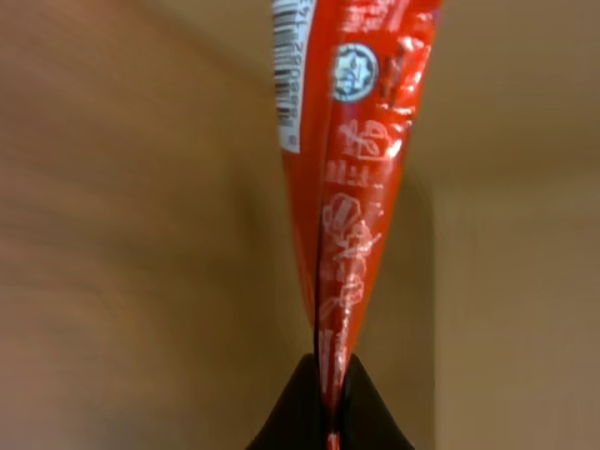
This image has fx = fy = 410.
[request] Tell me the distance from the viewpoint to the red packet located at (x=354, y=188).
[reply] Around 7.4 centimetres.
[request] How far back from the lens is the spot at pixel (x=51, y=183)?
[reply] Looks like 17.0 centimetres.
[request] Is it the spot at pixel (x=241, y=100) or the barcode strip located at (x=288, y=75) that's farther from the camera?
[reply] It would be the spot at pixel (x=241, y=100).
